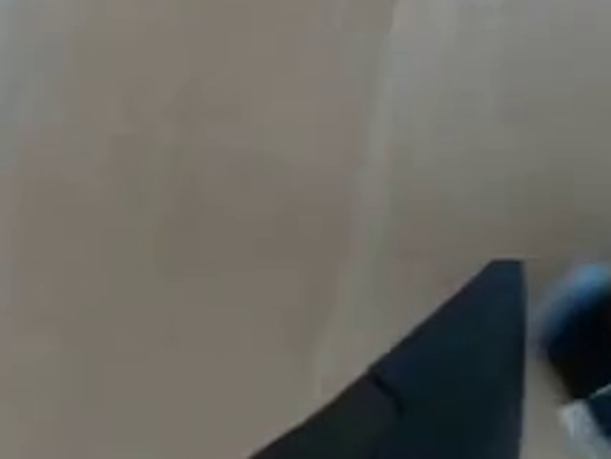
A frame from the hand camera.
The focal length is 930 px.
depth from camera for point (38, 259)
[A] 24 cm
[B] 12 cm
B

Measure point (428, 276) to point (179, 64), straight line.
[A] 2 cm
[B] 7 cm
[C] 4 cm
C

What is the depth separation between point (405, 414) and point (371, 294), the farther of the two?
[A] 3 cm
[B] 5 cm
B

